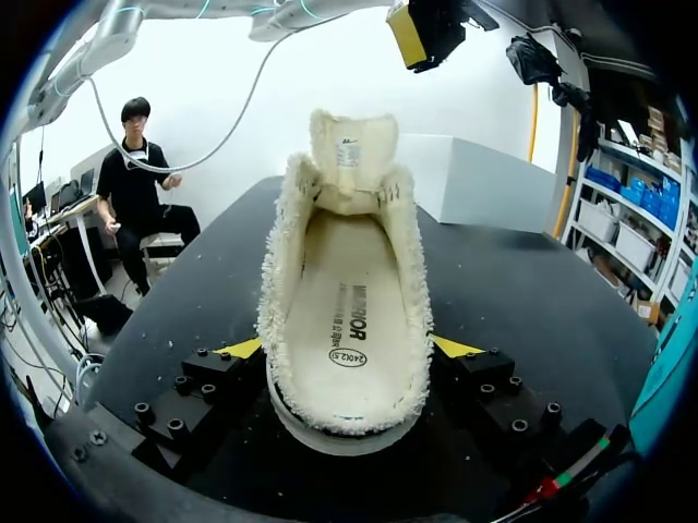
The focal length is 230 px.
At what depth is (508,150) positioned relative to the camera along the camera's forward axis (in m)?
1.261

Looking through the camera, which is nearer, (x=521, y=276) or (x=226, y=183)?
(x=521, y=276)

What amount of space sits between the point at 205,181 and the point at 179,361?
63.60 inches

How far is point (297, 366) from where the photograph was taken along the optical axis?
8.5cm

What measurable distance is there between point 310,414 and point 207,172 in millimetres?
1674

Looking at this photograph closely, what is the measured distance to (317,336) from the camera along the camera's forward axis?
10.5 centimetres

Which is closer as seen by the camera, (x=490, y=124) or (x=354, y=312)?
(x=354, y=312)

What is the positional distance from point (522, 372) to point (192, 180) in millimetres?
1810

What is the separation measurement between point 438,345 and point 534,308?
0.523 ft

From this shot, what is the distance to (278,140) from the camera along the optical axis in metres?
1.257

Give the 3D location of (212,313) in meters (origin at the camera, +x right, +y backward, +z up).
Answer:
(-0.102, -0.145, -0.040)

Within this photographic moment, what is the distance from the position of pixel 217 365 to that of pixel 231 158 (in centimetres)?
156.2

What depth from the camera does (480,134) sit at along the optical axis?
1236 mm

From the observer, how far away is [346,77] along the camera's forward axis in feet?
3.602

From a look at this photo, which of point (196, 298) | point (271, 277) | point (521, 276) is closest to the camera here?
point (271, 277)

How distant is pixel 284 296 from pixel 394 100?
1.523m

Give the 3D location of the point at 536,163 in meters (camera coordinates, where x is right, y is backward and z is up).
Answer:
(1.162, -1.002, 0.595)

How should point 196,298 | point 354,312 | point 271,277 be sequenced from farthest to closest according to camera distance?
point 196,298
point 354,312
point 271,277

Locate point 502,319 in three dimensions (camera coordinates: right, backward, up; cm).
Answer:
(12.6, -15.7, -5.1)

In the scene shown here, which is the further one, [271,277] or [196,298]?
[196,298]

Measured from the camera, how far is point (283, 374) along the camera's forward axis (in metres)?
0.073

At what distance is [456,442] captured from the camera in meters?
0.077

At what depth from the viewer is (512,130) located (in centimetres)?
118.0
